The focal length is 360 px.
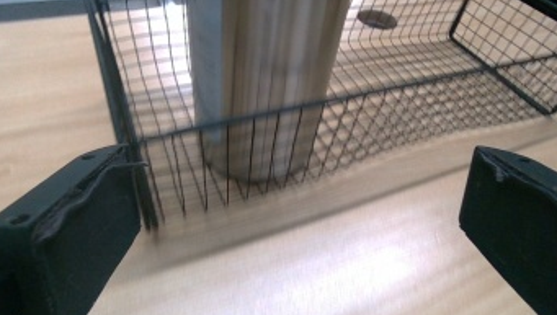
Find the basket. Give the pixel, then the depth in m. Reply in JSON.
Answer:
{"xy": [503, 43], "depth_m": 0.422}

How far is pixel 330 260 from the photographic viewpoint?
0.701 ft

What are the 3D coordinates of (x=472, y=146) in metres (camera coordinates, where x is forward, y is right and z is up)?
(0.294, 0.162, 0.009)

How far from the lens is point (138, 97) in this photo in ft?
0.961

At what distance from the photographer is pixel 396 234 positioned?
0.230 m

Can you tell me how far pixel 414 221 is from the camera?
0.782 feet

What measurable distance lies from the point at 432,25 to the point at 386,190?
280 mm

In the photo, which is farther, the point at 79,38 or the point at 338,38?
the point at 79,38

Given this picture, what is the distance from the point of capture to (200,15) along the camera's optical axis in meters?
0.180

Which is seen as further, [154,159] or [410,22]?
[410,22]

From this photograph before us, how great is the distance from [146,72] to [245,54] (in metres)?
0.171

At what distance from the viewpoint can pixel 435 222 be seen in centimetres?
23.9

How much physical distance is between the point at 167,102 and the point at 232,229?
0.429 ft

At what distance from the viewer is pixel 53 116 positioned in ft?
0.889

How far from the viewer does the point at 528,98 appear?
13.62 inches

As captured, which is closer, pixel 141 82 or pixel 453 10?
pixel 141 82

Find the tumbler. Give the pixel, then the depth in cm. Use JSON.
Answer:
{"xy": [271, 59], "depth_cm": 17.7}

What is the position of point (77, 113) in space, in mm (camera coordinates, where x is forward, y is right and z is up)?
(275, -156, 34)

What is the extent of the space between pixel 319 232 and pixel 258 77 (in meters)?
0.105
